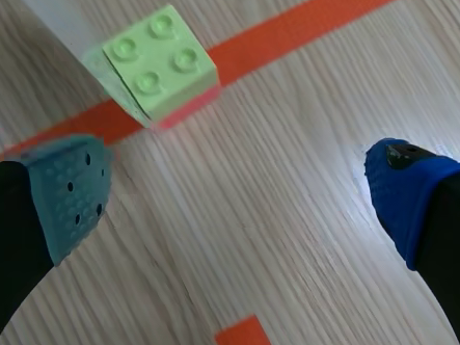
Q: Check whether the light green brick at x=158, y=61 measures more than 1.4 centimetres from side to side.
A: Yes.
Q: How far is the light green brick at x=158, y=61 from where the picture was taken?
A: ~15.2 centimetres.
